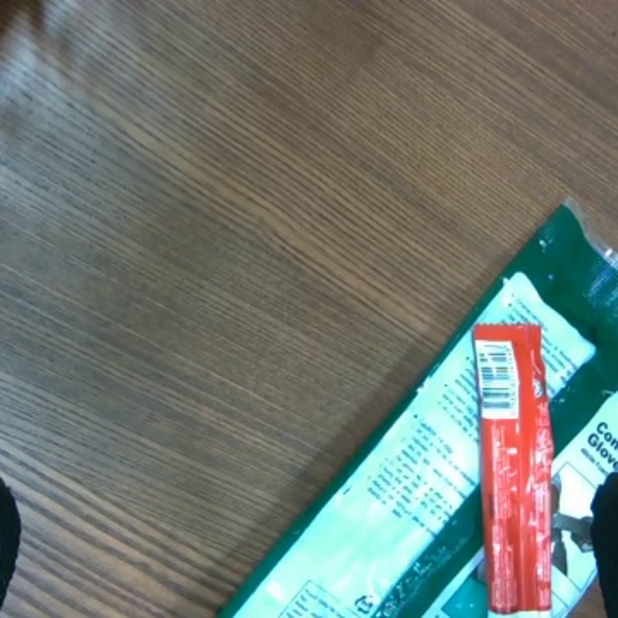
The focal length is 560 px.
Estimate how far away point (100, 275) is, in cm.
21.7
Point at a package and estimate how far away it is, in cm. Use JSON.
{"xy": [378, 555], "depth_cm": 23.2}
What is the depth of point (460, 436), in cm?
23.8
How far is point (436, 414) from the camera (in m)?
0.236
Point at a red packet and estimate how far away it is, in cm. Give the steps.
Position in the image: (515, 423)
Edges: (484, 471), (550, 468)
Size in pixels = √((550 - 484)² + (471 - 468)²) = 66 px
True size ≈ 2.8 cm
Distance = focal length · true size / size in pixels = 560 · 2.8 / 66 = 23.8 cm
